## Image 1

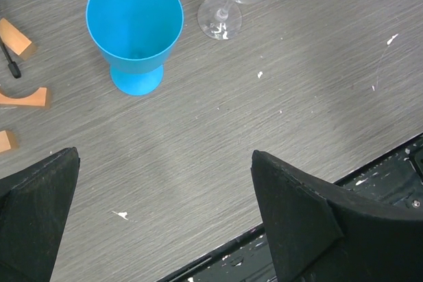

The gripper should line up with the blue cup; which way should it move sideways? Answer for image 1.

left

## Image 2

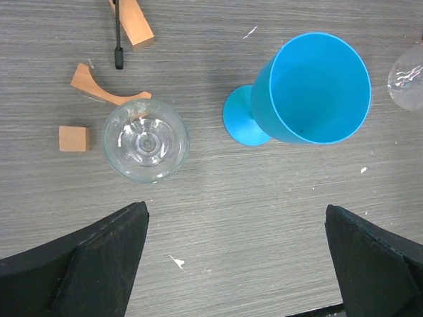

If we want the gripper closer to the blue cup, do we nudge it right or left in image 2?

right

